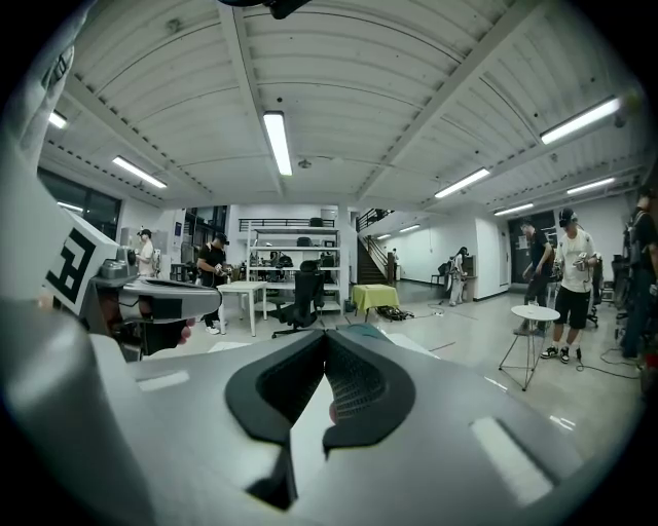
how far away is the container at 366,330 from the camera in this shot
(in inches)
Its depth is about 22.3 inches.
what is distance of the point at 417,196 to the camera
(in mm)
Roughly 3704 millimetres from the viewpoint.
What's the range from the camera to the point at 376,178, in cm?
The camera is 273.3 centimetres from the point at 376,178.
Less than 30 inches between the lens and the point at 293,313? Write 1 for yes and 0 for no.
0
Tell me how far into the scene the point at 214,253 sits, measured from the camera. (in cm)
I'd estimate 226.7 centimetres.
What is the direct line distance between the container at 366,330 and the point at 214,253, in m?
It's about 2.689 metres.
